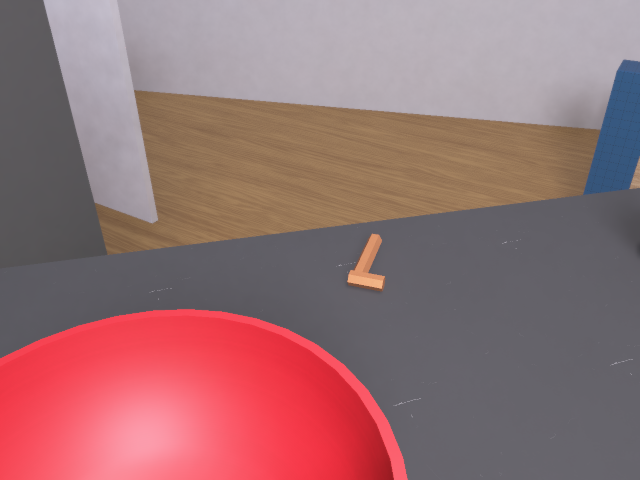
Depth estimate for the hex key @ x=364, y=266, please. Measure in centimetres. 27
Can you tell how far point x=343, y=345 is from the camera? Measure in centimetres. 24
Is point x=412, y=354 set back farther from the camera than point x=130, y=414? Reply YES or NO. YES
